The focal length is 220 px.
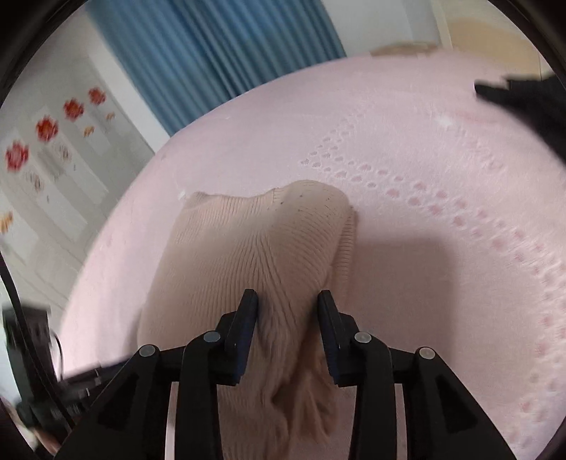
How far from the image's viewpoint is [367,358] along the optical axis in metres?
0.065

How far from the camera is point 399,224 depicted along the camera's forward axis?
0.615ft

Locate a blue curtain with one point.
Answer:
[212,53]

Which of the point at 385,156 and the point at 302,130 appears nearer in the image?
the point at 385,156

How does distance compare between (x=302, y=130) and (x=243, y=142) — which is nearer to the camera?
(x=302, y=130)

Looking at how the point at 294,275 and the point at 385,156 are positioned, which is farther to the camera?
the point at 385,156

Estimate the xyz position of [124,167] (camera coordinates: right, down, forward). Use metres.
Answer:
(-1.617, -0.721, 1.631)

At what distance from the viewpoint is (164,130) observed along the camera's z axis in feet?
6.192

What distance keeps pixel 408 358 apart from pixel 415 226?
0.477 ft

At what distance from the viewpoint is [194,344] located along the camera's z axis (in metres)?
0.070

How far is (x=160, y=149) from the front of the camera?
3.776ft

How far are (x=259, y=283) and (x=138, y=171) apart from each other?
7.912 ft

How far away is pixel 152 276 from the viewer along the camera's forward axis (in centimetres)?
29.5

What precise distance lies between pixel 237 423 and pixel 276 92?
3.197 ft

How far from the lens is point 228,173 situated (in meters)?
0.398

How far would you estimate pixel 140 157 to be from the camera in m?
1.860

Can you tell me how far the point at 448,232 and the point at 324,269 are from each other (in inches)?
5.02

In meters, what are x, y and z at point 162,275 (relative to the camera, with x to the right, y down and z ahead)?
(-0.131, 0.037, 0.200)
